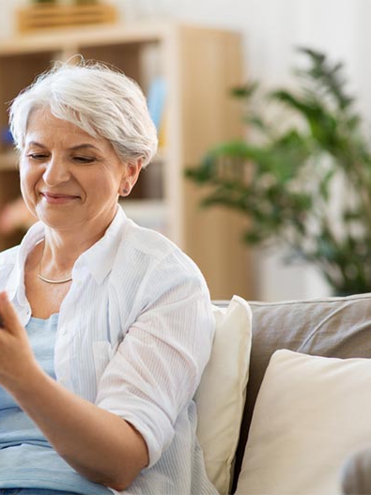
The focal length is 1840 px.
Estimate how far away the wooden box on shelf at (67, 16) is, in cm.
485.7
